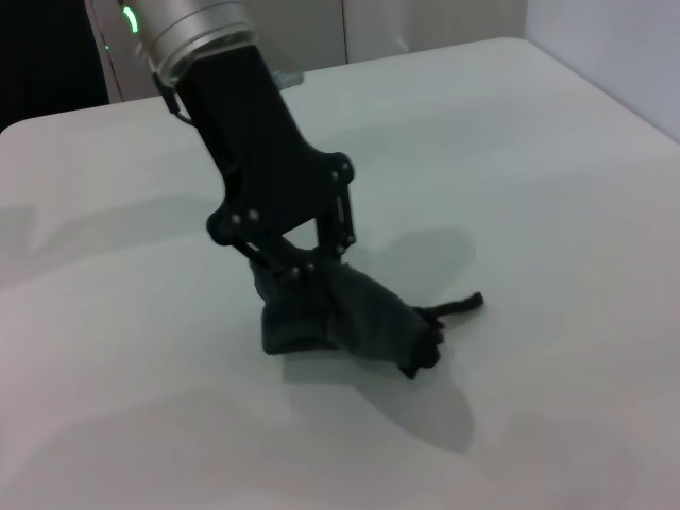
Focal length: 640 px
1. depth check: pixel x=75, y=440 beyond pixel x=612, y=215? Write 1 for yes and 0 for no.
0
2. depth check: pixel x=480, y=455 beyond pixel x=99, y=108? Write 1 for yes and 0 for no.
0
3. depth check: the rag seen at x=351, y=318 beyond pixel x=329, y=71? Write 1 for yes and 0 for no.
0
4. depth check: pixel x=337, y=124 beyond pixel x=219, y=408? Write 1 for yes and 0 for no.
1
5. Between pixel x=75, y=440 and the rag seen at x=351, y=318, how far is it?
Straight-line distance, the rag seen at x=351, y=318 to pixel x=75, y=440: 16.7cm.
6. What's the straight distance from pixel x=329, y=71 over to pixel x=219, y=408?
A string stretched from pixel x=329, y=71 to pixel x=219, y=408 would measure 46.4cm.
